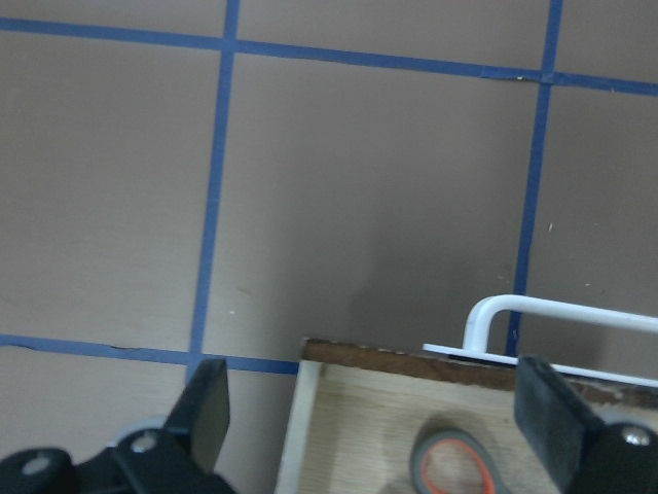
At what distance from the camera does the spot at pixel (29, 212) appear?
Options: 0.360 meters | 0.199 meters
0.360 meters

Quick one: depth of the spot at pixel (220, 305)?
Options: 0.060 meters | 0.365 meters | 0.200 meters | 0.110 meters
0.365 meters

camera to the spot at pixel (574, 414) distance pls
Options: 0.033 meters | 0.049 meters | 0.073 meters | 0.108 meters
0.108 meters

How much distance separates the camera from the spot at pixel (440, 265)?
Options: 0.095 meters | 0.187 meters | 0.368 meters | 0.048 meters
0.368 meters

Tell me whether the spot at pixel (146, 417) is closer to the camera than the spot at pixel (575, 414).
Options: Yes | No
No

How far is the spot at pixel (147, 253) from where the picture was taken?
Options: 0.363 meters | 0.231 meters
0.363 meters

